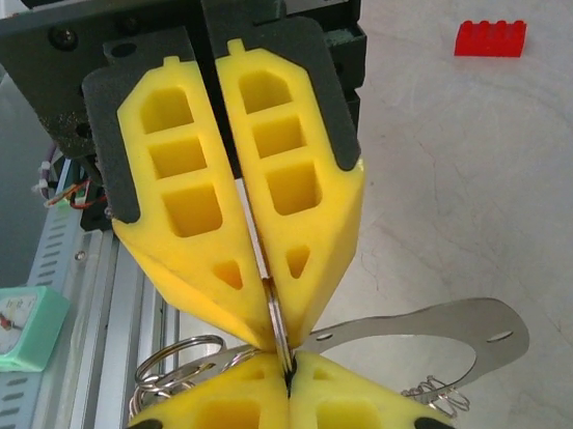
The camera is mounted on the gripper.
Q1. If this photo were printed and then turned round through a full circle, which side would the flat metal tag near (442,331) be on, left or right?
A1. right

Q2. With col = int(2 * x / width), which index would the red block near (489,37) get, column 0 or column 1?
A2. column 1

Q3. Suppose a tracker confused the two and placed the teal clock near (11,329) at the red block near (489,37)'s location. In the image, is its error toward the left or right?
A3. right

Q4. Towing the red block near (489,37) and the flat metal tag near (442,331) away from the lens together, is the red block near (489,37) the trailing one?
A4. no

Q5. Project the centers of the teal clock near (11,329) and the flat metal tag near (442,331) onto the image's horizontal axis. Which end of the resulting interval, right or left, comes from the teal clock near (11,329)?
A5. left

